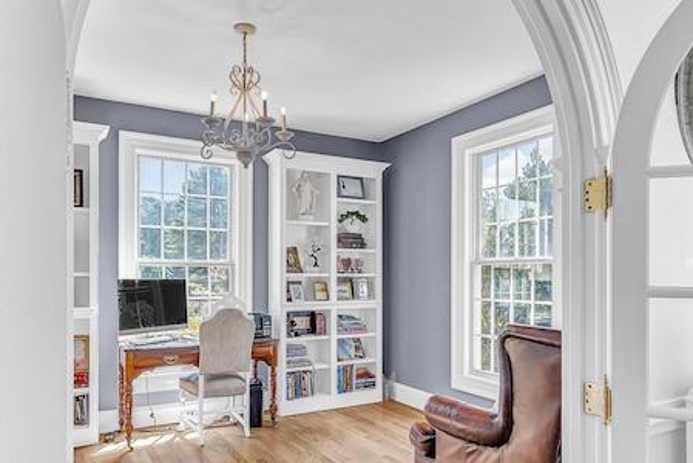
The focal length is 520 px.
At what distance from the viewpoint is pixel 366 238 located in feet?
18.1

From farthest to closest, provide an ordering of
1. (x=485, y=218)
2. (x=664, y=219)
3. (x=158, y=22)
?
(x=485, y=218)
(x=158, y=22)
(x=664, y=219)

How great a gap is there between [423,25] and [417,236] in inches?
93.2

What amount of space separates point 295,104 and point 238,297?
70.7 inches

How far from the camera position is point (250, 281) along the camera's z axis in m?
4.85

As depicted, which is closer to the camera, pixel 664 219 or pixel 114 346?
pixel 664 219

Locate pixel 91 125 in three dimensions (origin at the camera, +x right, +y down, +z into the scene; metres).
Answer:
(-1.88, -0.77, 3.98)

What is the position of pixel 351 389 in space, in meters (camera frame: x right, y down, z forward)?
(0.05, 1.57, 5.09)

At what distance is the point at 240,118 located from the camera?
15.4 ft

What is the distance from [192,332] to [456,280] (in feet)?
7.85

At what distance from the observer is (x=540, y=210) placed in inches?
153

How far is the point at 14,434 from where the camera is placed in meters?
0.73

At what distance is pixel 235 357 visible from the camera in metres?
4.09

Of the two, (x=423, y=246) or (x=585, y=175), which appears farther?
(x=423, y=246)

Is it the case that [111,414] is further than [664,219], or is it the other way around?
[111,414]

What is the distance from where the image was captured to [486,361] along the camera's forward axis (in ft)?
14.2

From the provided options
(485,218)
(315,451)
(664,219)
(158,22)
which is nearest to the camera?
(664,219)

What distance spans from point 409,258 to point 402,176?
838mm

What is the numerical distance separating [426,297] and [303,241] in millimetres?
1341

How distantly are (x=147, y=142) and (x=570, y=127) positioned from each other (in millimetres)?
3789

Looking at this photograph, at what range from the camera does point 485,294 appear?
4.41 m

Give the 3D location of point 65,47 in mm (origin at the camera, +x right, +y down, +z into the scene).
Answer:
(-427, -279, 827)

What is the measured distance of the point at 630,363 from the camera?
134 centimetres
